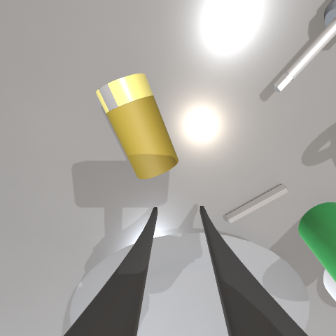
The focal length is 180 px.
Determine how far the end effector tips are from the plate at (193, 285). roughly 0.10 m
